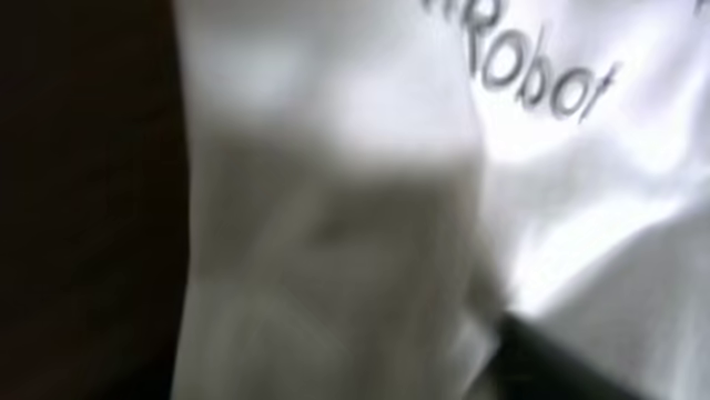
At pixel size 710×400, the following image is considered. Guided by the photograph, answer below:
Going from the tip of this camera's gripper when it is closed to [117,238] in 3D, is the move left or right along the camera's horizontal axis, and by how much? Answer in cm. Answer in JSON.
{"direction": "left", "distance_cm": 5.6}

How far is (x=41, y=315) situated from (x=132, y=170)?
39 millimetres

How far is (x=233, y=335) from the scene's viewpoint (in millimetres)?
91

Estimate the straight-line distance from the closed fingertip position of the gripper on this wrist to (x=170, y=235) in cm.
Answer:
5.2

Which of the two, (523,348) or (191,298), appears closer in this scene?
(523,348)

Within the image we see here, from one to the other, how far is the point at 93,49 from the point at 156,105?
0.016 m

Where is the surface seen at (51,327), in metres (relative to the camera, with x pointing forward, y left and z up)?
(0.083, 0.071, -0.030)

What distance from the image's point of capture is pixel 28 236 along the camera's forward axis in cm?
7.9

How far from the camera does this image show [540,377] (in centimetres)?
6.7

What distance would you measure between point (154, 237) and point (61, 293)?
0.023m

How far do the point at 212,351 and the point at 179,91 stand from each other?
0.199 feet

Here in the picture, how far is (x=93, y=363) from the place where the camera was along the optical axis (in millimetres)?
88

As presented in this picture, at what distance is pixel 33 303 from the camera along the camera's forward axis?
8.2 cm

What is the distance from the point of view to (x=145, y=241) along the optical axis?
8.7 centimetres

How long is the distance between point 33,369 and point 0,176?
0.149 ft

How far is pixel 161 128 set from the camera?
85 millimetres

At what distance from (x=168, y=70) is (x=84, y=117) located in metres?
0.021

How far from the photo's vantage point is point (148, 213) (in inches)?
3.42

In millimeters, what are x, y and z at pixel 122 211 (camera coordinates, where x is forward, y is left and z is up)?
(85, 55, -3)

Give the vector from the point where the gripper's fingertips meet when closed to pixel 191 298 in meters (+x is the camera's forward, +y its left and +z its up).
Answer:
(-0.002, 0.042, 0.008)

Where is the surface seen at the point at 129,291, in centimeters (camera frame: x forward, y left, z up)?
(8.8, 5.6, -2.2)

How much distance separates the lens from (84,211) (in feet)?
0.269
